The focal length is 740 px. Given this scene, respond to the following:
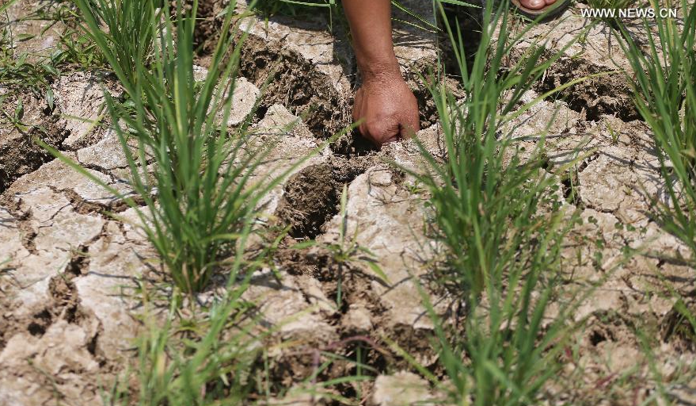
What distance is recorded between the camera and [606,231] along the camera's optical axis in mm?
1891

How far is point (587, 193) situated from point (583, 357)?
21.9 inches

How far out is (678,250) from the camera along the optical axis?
1825 mm

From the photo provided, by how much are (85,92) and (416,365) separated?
1461 millimetres

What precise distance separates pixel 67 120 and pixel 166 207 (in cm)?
89

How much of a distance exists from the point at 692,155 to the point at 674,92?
325 millimetres

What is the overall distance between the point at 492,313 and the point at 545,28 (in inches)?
57.0

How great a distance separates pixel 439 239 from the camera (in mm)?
1765

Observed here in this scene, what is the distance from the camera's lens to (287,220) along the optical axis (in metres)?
1.98

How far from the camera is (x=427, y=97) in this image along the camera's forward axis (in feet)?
7.86

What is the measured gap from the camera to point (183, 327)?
1.61m

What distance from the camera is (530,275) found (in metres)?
1.52

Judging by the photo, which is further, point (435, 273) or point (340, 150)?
point (340, 150)

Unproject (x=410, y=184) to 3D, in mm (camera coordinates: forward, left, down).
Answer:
(2047, -173, -51)

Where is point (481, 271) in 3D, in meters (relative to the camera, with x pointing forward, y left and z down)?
(1.68, -0.30, 0.16)

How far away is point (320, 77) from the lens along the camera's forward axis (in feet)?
7.89

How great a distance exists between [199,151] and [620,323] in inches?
40.8

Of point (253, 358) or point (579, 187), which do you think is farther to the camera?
point (579, 187)

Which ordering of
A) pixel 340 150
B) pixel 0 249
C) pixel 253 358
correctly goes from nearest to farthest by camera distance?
pixel 253 358 < pixel 0 249 < pixel 340 150

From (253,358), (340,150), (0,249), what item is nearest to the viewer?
(253,358)

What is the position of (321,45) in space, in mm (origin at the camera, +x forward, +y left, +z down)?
(2492, 88, -529)

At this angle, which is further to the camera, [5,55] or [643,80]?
[5,55]

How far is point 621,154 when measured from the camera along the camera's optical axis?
2.13 m
